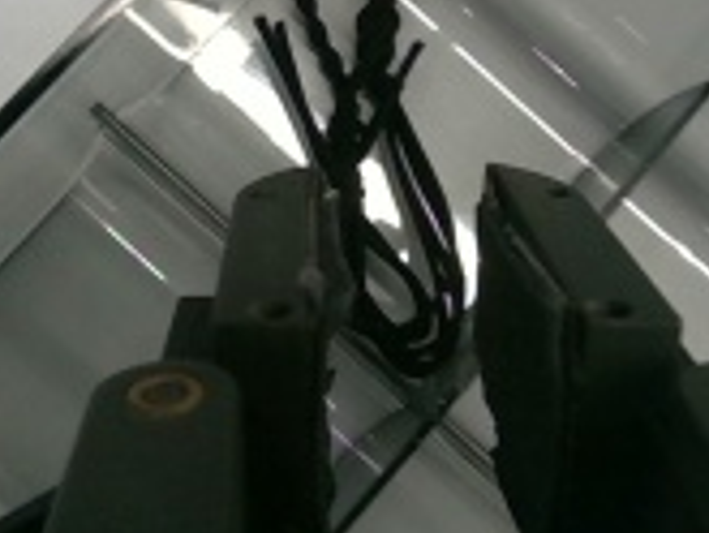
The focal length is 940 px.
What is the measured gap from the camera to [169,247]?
0.472ft

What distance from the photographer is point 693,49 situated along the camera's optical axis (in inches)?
5.94

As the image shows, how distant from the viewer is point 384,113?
0.14 meters

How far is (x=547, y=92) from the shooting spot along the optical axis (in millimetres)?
149

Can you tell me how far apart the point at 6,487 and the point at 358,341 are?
0.188 ft

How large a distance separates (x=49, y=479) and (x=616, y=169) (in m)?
0.10

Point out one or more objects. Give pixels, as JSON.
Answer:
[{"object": "black twisted cord", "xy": [371, 109]}]

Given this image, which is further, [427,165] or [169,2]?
[427,165]

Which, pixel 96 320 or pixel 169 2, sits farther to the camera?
pixel 96 320

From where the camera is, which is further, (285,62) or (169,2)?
(285,62)

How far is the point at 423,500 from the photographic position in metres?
0.15

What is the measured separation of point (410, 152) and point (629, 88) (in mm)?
38

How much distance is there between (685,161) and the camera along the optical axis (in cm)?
14.9

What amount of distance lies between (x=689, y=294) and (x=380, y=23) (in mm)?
65

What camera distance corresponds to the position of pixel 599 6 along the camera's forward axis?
150mm

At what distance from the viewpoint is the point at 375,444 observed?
146 mm

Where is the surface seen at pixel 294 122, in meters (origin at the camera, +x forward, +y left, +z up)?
(0.146, 0.009, 0.023)

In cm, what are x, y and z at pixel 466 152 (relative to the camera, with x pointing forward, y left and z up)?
(14.8, -1.8, 1.8)
